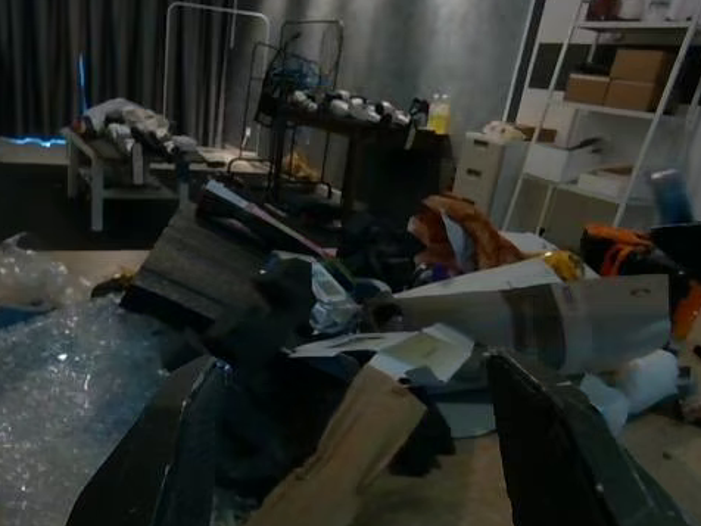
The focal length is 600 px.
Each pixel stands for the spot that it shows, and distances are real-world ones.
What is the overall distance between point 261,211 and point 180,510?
474mm

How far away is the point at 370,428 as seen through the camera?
0.302 meters

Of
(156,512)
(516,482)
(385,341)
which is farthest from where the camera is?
(385,341)

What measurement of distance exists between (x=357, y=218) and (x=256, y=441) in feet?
1.219

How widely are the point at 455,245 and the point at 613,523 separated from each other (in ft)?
1.888

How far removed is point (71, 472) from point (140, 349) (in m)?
0.099

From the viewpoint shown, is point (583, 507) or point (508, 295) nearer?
point (583, 507)

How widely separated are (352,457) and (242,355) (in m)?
0.081

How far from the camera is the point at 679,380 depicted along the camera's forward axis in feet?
1.667

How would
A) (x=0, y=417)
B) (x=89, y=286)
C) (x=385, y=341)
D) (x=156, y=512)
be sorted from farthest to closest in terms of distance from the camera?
1. (x=89, y=286)
2. (x=385, y=341)
3. (x=0, y=417)
4. (x=156, y=512)

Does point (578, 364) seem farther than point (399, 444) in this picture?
Yes

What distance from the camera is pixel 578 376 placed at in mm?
461

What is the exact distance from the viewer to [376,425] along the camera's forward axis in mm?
304

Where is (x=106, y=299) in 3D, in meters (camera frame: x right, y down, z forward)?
(-0.150, 0.022, 0.363)

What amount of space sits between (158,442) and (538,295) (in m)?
0.444

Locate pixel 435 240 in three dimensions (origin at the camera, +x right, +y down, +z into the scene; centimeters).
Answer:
(9.0, -2.4, 65.7)

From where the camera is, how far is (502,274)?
59.3 cm

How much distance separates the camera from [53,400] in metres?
0.277

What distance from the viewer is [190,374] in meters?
0.095

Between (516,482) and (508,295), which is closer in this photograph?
(516,482)

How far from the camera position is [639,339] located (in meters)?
0.470

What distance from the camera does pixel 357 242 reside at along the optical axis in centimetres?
63.5

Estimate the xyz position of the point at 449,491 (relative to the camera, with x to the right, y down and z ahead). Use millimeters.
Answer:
(60, 138, 362)
